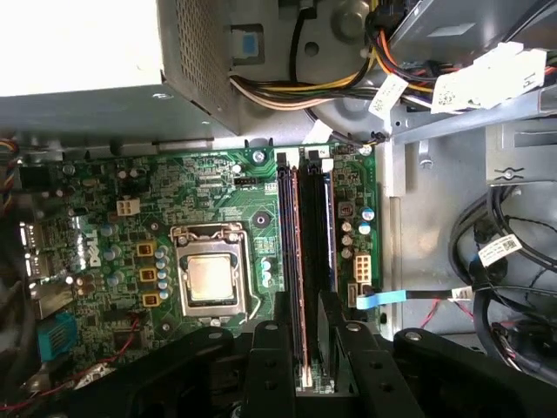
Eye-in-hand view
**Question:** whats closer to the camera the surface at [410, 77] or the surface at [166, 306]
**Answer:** the surface at [410, 77]

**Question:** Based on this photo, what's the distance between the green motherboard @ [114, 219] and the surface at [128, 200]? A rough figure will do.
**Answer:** roughly 1 inch

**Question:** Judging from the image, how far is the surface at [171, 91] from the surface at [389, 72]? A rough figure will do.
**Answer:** roughly 6 inches

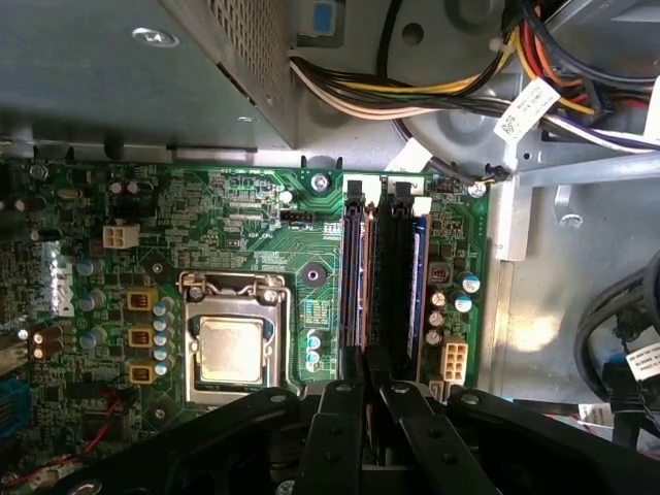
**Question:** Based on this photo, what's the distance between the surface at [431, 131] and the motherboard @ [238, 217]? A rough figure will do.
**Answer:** roughly 4 inches

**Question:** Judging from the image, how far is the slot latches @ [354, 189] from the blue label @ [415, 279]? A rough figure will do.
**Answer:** roughly 2 inches

